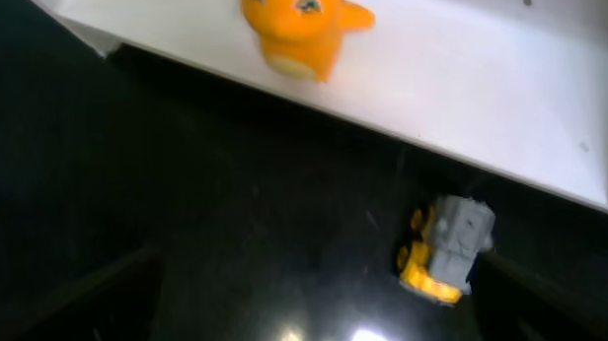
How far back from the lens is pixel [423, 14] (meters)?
~0.292 meters

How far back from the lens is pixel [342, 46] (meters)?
~0.288 meters

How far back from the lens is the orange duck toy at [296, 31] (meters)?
~0.218 meters

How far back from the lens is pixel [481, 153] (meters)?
~0.272 meters

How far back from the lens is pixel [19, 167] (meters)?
~0.364 meters

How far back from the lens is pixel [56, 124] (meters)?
~0.375 meters

